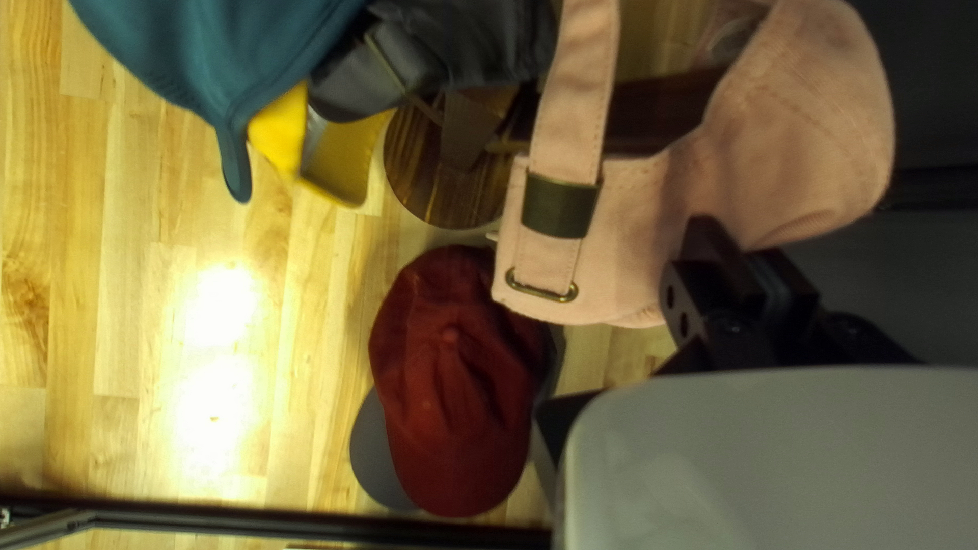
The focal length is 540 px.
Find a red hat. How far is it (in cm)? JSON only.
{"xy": [456, 350], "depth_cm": 46.7}
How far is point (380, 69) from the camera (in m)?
0.19
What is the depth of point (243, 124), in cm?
23.5
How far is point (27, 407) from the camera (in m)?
0.57
